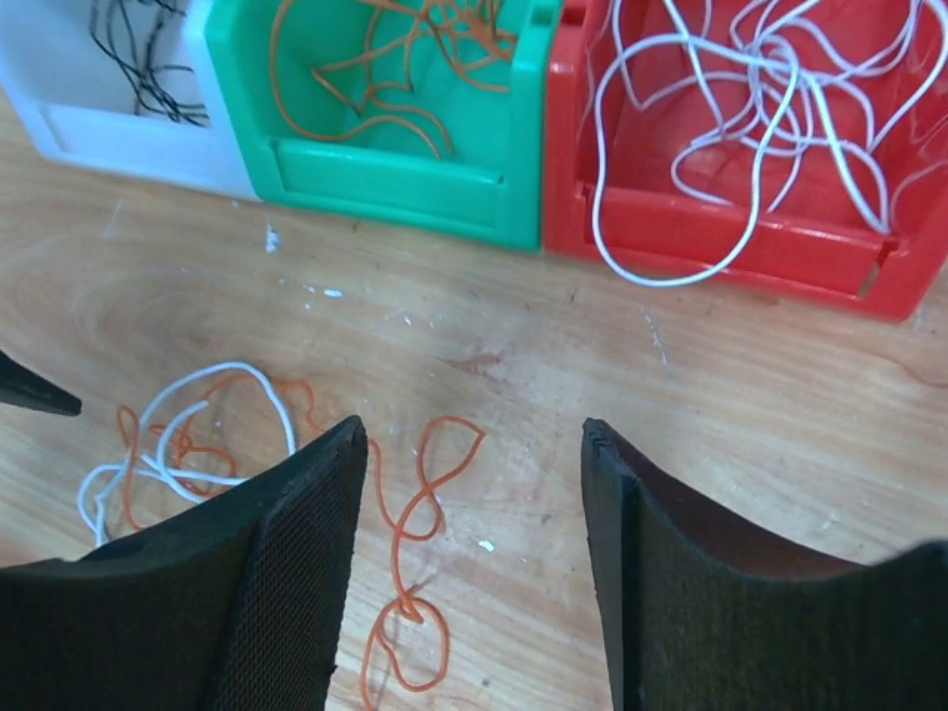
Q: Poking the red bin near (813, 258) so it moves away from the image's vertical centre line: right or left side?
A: left
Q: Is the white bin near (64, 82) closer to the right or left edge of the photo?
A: left
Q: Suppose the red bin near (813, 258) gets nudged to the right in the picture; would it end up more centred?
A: no
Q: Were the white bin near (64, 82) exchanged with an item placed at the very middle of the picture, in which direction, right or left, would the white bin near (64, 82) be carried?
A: right
